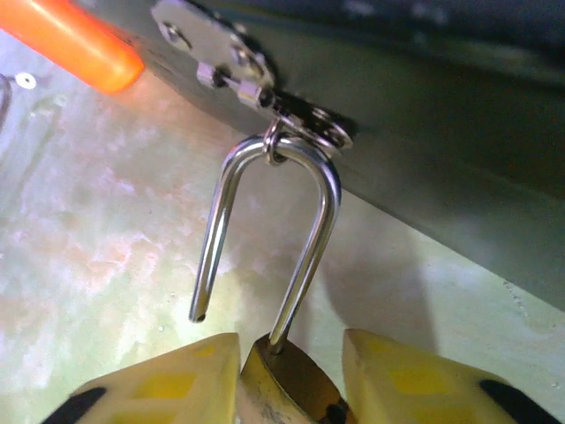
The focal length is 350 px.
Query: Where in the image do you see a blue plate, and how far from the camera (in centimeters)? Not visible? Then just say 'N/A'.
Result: N/A
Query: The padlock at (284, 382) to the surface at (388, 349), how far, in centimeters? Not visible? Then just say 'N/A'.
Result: around 2.6 centimetres
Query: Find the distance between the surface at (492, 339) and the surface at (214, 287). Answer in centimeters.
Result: around 9.0 centimetres
